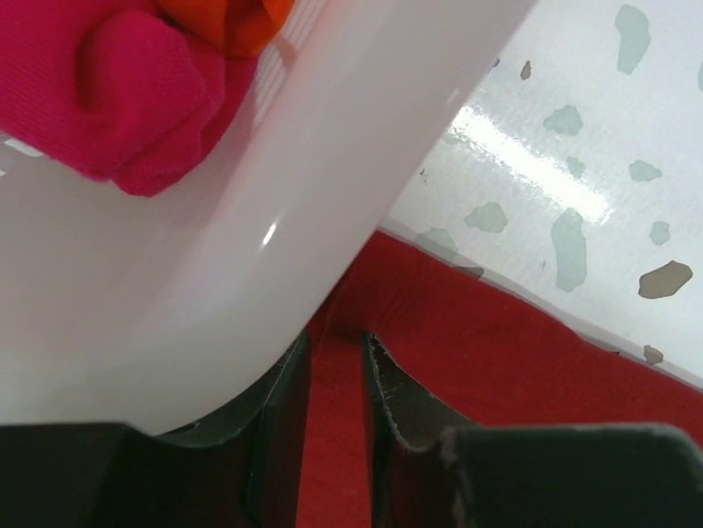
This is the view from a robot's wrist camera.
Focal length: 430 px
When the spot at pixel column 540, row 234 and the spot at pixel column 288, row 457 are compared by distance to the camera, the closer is the spot at pixel column 288, row 457.
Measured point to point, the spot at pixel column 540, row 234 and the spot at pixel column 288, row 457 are 0.109 metres apart.
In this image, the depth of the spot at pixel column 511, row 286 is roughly 0.158 metres.
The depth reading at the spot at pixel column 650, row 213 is 0.146 metres.
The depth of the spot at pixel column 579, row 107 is 0.133 metres.
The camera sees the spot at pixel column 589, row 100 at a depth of 0.132 metres.
